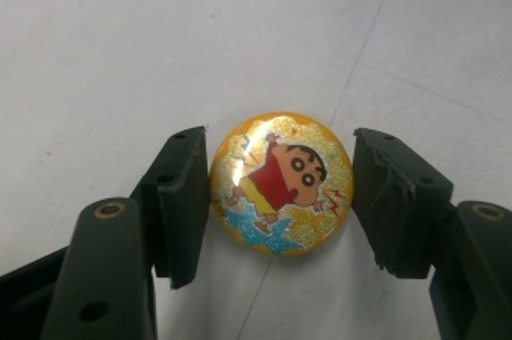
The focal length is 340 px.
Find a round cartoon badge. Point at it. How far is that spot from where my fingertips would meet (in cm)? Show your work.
Where the fingertips would meet: at (272, 172), depth ≈ 10.8 cm
Round cartoon badge: at (281, 180), depth ≈ 9.2 cm
Ahead = object depth - fingertip depth = 9.2 - 10.8 = -1.6 cm
Right of the fingertips ≈ 0.2 cm
Down from the fingertips ≈ 0.3 cm
Straight-line distance = sqrt(ahead^2 + right^2 + down^2) = sqrt((-1.6)^2 + 0.2^2 + 0.3^2) = 1.6 cm
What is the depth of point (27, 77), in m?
0.127
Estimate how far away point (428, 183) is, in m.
0.076
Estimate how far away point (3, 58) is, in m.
0.129
